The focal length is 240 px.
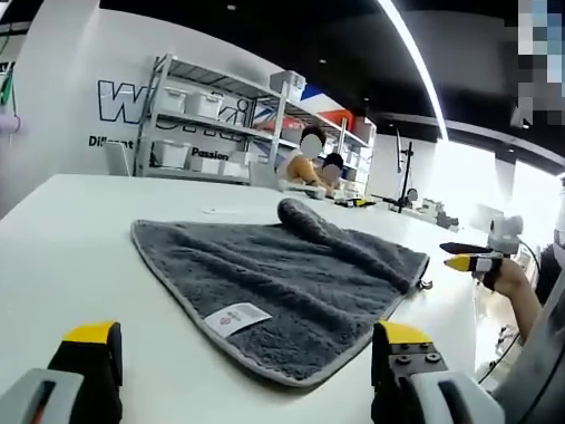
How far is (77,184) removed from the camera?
52.9 centimetres

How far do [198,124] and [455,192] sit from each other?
5.912 m

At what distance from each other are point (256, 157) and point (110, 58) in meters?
2.133

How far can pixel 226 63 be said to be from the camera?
2.612 metres

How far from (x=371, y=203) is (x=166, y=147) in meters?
1.872

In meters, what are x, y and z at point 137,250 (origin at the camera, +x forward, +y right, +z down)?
(0.260, -0.186, 0.049)

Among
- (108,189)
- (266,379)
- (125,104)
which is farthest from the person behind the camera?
(125,104)

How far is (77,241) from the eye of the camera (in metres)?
0.225

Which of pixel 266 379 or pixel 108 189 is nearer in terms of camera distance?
pixel 266 379

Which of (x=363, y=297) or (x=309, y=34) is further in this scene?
(x=309, y=34)

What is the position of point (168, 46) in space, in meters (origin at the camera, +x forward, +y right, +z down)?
(2.016, -1.259, -1.967)

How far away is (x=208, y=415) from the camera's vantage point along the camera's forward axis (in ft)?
0.289

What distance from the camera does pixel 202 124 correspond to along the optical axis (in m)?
2.493

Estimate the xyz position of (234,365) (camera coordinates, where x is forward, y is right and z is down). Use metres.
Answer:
(0.134, -0.030, 0.105)

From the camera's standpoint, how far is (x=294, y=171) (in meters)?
1.849

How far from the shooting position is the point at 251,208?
2.358 feet

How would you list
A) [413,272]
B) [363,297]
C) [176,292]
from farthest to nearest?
[413,272] > [363,297] > [176,292]

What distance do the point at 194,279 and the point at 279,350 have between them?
0.116 meters

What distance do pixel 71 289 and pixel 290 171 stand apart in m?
1.796

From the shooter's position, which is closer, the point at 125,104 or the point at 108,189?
the point at 108,189

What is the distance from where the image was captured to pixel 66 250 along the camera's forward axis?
0.637 feet

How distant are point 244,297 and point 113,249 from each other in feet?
0.613

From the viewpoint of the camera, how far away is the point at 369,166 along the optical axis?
5313 millimetres
